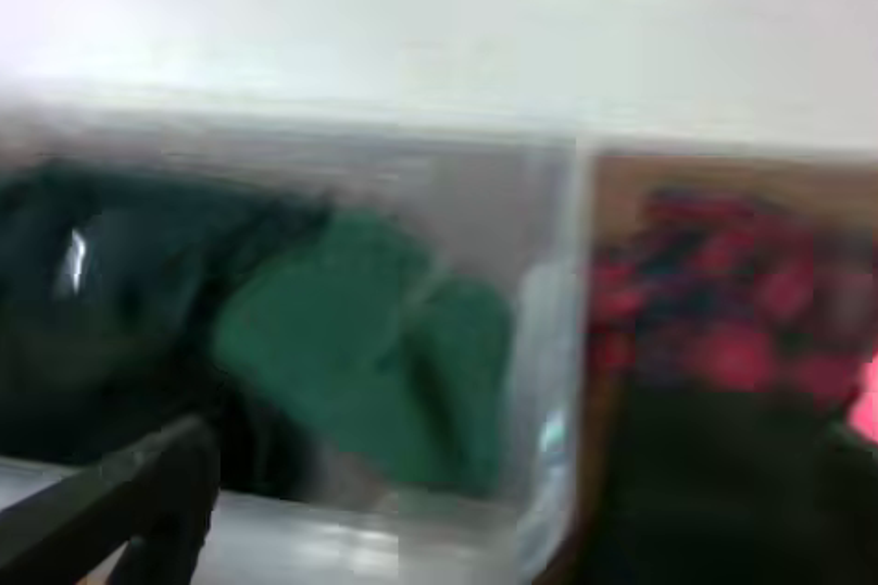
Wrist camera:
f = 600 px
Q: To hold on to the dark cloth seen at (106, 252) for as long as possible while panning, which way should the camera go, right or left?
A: left
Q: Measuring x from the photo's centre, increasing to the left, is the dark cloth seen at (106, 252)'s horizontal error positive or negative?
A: positive
